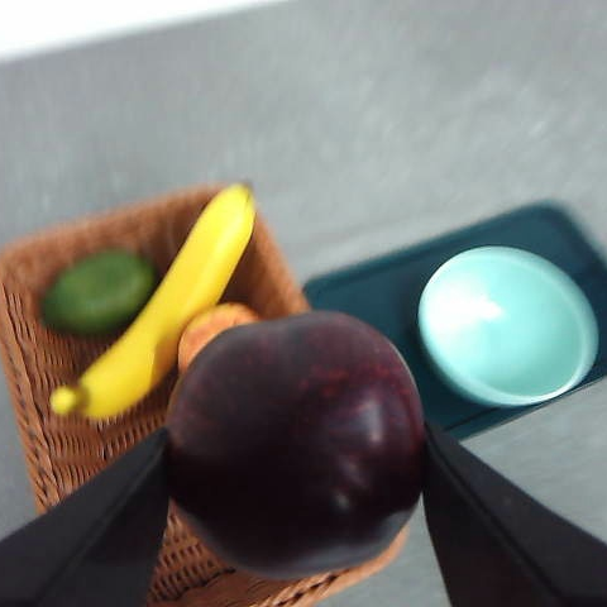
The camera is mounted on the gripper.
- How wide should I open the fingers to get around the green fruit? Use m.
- 0.058 metres
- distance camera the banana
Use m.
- 0.392 metres
